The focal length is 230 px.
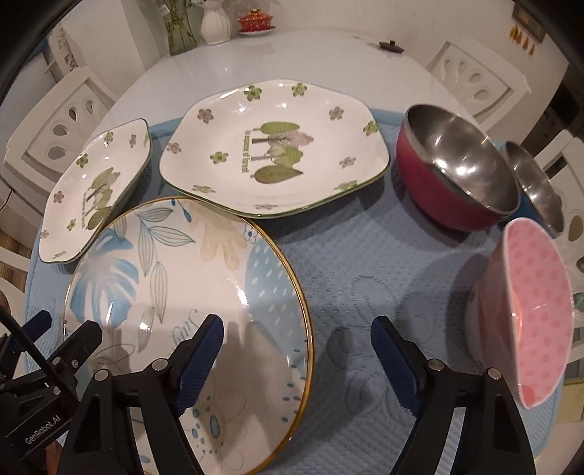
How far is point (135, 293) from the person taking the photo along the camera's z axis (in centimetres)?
14.2

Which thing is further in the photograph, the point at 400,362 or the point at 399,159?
the point at 399,159

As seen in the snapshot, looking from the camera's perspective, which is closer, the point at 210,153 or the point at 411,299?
the point at 411,299

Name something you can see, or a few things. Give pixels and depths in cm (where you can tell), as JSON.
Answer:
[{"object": "pink dotted bowl", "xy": [529, 311]}, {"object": "large white flowered plate", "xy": [277, 153], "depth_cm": 18.4}, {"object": "white vase", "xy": [215, 22]}, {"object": "smaller steel bowl", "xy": [532, 186]}, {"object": "red steel bowl", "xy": [456, 172], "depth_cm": 15.8}, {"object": "red lidded cup", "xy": [256, 23]}]

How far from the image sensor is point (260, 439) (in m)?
0.097

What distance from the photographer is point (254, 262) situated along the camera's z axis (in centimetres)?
13.9

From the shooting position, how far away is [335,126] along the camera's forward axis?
0.192 metres

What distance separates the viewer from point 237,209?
127 mm

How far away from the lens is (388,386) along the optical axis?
124 millimetres

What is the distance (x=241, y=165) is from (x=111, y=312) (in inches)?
6.63

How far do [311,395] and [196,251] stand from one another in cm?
12.5

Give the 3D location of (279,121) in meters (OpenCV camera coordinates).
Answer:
(-0.015, -0.142, 0.202)

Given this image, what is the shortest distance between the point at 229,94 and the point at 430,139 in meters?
0.207

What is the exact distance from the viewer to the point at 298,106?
0.202 m

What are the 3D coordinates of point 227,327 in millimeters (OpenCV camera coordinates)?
(-43, 44, 136)

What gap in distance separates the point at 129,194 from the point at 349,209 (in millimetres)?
192

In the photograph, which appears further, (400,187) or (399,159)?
(400,187)

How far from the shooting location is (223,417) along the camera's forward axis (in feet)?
0.369
